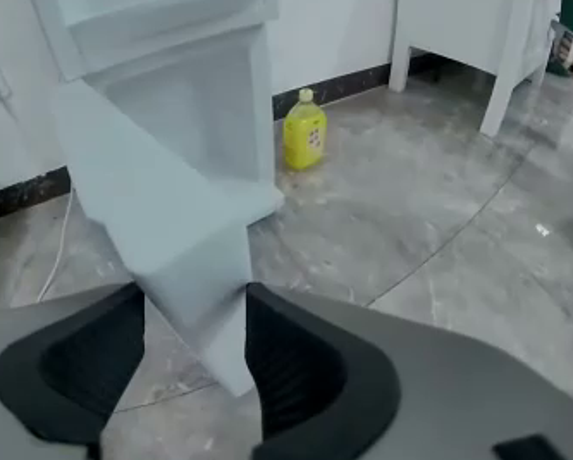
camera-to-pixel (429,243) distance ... 55.1 cm.
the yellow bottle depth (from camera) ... 61.2 cm.
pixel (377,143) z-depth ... 76.4 cm.
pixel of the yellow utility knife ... No yellow utility knife in view.
